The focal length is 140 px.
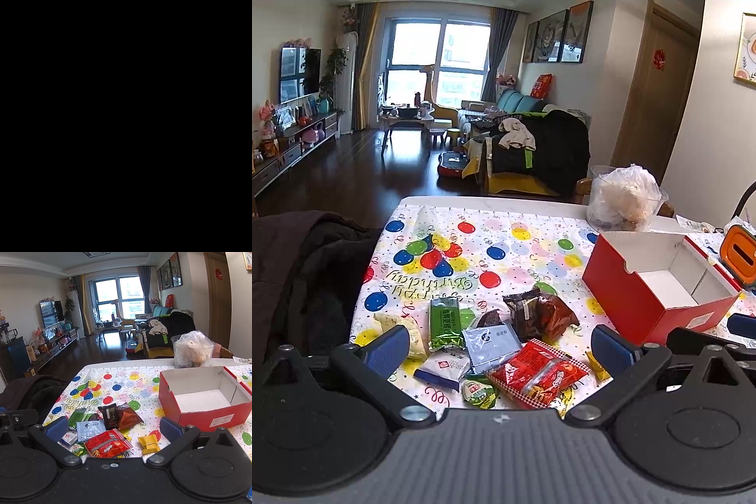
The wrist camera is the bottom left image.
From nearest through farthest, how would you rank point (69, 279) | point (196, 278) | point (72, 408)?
point (72, 408), point (196, 278), point (69, 279)

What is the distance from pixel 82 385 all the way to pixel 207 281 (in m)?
2.297

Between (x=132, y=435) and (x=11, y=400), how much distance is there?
1.557ft

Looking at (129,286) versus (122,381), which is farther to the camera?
(129,286)

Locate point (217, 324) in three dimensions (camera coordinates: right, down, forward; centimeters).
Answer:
(144.9, -84.4, 183.1)

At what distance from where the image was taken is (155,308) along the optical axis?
3.741 metres

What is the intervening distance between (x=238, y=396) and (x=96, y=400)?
1.680 ft

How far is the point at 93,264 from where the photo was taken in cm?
308.8

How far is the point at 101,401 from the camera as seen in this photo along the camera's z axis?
516 millimetres

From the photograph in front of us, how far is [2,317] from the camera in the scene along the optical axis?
4.874 ft

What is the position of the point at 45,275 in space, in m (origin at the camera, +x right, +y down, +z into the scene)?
(-1.911, -2.609, 2.491)

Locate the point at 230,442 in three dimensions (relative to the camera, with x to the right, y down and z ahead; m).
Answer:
(0.065, 0.038, 0.065)

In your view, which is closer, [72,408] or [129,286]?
[72,408]

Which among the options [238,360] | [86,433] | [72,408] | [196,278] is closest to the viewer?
[86,433]

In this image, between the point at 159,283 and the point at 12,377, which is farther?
the point at 159,283

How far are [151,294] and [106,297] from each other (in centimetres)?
139.9

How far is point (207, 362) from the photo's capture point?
594mm

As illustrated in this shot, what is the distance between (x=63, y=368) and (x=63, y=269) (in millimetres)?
3039

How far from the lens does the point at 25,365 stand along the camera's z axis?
6.163ft

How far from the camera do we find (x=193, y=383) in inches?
19.11

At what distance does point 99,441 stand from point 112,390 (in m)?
0.268

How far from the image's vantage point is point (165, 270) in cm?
245.1

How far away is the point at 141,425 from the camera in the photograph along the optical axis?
40.2cm
